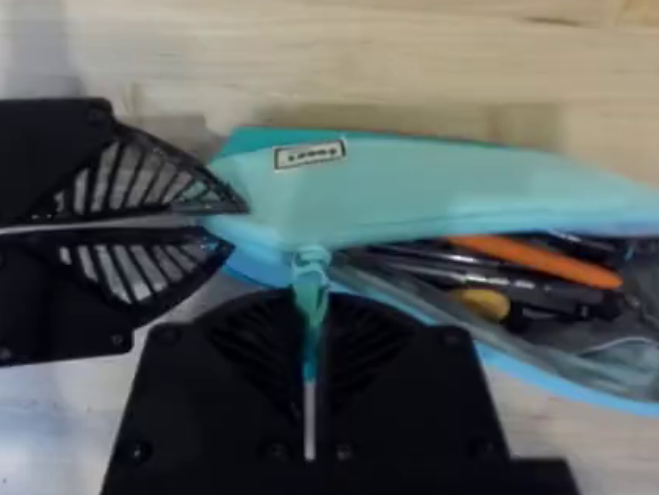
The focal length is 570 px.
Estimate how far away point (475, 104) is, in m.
0.30
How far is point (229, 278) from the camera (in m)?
0.31
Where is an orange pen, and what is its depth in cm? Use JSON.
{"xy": [545, 260], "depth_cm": 26.2}
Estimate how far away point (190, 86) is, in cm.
30.1
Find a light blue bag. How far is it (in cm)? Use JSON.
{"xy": [340, 188], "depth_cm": 21.7}
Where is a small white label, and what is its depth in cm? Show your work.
Position in the image: (316, 154)
Edge pixels: (274, 160), (345, 148)
Apparent size = √((345 - 274)² + (160 - 148)²) = 72 px
True size ≈ 2.9 cm
Distance from the camera = focal length × true size / apparent size = 570 × 2.9 / 72 = 23.0 cm
